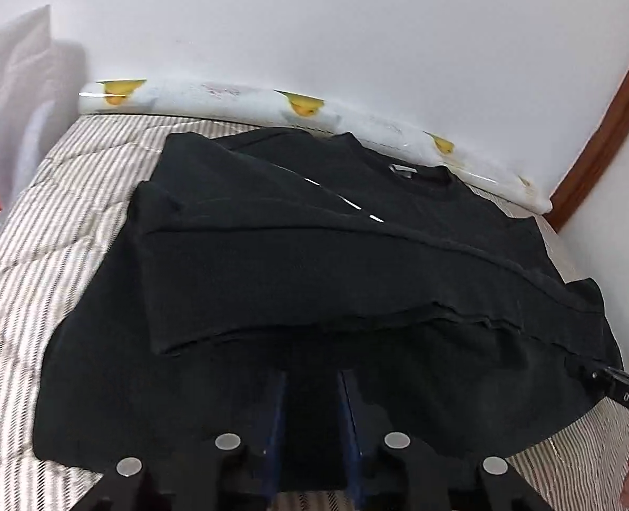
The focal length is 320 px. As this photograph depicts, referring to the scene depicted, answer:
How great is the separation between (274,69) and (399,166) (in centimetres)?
21.3

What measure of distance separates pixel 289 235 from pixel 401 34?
1.309ft

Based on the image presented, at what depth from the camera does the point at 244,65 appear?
14.92 inches

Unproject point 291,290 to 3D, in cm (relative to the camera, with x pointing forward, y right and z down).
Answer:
(15.3, -1.1, 1.6)

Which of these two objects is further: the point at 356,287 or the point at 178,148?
the point at 178,148

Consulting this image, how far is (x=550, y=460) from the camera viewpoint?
16.9cm

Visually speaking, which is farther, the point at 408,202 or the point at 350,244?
the point at 408,202

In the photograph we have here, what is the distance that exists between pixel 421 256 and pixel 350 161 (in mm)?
190

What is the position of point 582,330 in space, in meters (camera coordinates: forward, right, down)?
(0.237, 0.267, 0.064)

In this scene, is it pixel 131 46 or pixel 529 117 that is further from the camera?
pixel 529 117

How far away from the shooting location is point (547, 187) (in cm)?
57.3

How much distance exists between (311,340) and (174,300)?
7.2 cm

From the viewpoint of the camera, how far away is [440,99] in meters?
0.455

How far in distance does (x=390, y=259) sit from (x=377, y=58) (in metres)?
0.368

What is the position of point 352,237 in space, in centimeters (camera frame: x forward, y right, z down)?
(17.6, 2.0, -1.0)

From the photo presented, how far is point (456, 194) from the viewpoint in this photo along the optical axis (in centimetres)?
39.5

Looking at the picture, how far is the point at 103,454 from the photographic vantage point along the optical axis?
10.1 centimetres

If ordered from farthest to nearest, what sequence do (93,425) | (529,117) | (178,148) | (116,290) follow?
(529,117), (178,148), (116,290), (93,425)

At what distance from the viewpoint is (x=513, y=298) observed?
0.211 meters

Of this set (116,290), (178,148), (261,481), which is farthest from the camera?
(178,148)

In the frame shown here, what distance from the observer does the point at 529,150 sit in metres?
0.518

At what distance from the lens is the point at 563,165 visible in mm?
533

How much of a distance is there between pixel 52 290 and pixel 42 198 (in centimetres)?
10.9
